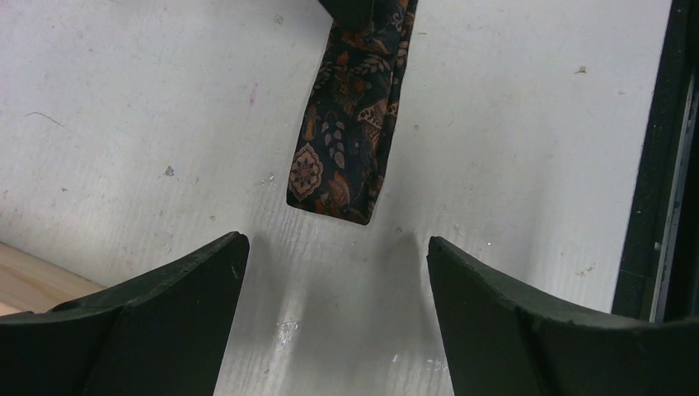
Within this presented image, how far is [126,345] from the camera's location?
71 mm

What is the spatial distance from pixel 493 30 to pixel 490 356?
0.163 meters

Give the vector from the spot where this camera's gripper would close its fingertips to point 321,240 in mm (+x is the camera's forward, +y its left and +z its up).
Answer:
(20, 7, -1)

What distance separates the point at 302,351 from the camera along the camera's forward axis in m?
0.164

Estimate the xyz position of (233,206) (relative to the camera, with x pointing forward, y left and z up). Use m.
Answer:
(0.171, 0.054, -0.002)

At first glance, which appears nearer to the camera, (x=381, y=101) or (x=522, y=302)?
(x=522, y=302)

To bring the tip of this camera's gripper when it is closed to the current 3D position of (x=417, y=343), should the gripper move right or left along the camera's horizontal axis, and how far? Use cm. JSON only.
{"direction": "right", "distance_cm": 3.8}

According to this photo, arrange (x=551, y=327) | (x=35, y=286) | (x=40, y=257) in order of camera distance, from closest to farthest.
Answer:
(x=551, y=327)
(x=35, y=286)
(x=40, y=257)

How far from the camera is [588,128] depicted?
176 mm

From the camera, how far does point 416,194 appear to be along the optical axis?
172 mm

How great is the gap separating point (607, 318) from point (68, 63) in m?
0.239

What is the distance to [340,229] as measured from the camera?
170 mm

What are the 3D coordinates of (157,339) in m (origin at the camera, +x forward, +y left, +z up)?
(0.083, 0.045, -0.032)

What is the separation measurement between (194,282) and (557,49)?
198 mm

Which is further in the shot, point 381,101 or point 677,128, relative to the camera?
point 677,128

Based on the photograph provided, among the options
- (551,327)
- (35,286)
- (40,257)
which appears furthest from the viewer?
(40,257)

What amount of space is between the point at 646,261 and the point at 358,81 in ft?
0.532

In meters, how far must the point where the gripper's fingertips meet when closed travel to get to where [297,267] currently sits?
0.029

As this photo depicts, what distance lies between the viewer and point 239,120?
0.175 metres

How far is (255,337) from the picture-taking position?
165 mm

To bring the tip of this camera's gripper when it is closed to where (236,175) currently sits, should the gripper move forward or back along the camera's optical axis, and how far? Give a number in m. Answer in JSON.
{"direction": "forward", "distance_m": 0.023}

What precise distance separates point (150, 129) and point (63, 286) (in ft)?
0.261

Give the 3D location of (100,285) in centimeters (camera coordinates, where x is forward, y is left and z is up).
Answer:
(16.6, 11.6, -3.9)

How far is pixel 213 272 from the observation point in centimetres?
11.6

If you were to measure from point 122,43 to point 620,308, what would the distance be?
0.277m

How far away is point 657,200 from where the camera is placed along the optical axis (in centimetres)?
17.4

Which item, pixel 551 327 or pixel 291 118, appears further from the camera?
pixel 291 118
